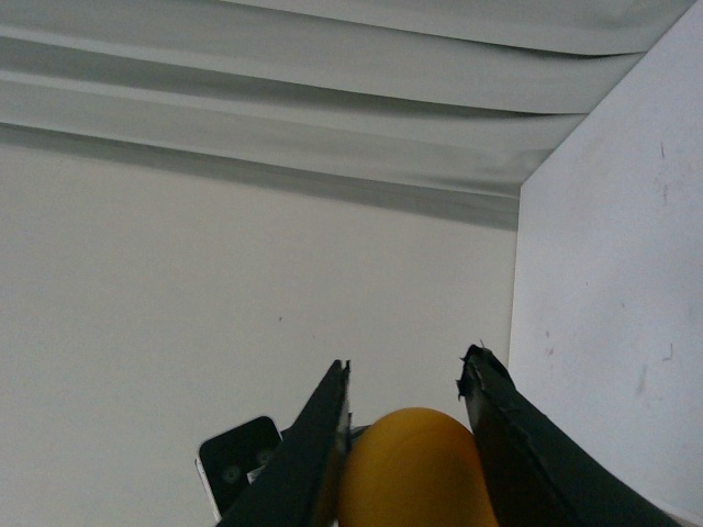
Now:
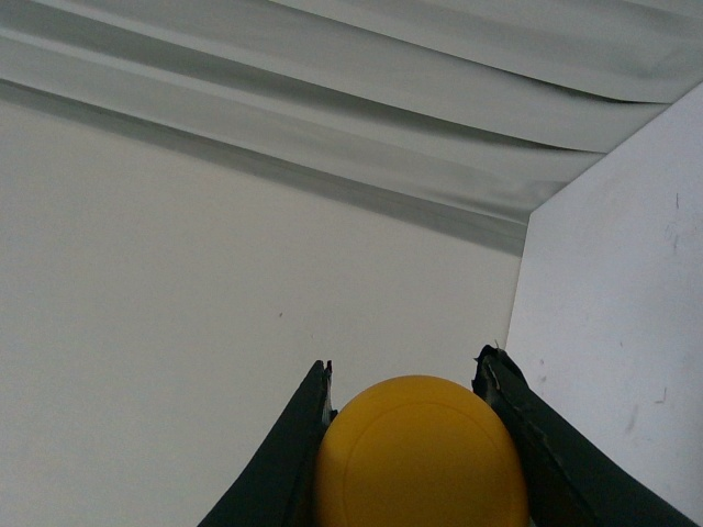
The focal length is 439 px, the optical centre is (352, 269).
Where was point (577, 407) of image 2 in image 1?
[587, 376]
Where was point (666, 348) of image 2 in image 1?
[667, 303]
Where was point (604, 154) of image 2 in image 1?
[586, 114]
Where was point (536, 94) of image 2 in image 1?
[506, 61]
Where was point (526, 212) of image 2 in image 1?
[517, 185]
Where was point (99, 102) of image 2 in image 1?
[76, 128]
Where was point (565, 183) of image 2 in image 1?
[551, 150]
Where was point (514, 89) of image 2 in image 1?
[482, 58]
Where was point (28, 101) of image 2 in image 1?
[7, 136]
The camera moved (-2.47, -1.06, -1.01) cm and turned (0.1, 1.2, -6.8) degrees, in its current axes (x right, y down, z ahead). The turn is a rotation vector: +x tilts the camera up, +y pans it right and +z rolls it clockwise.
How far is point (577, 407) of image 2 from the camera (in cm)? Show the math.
Match in image 1: (587, 376)
Lens distortion: small
With the camera's turn undone = (587, 376) rotated by (-0.1, -1.2, 6.8) degrees = (561, 402)
Parallax in x = 561 - 577 = -16 px
Pixels from centre = 561 - 352 = 209 px
Depth = (focal length * move right - pixels from centre * move ahead) / parallax = (439 * (-2.47) - 209 * (-1.01)) / (-16) = (-1084.33 - (-211.09)) / (-16) = -873.24 / (-16) = 54.6 cm
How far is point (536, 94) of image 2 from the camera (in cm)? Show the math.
Match in image 1: (506, 61)
Lens distortion: small
With the camera's turn undone = (506, 61) rotated by (-0.1, -1.2, 6.8) degrees = (519, 83)
Parallax in x = 519 - 536 = -17 px
Pixels from centre = 519 - 352 = 167 px
Depth = (focal length * move right - pixels from centre * move ahead) / parallax = (439 * (-2.47) - 167 * (-1.01)) / (-17) = (-1084.33 - (-168.67)) / (-17) = -915.66 / (-17) = 53.9 cm
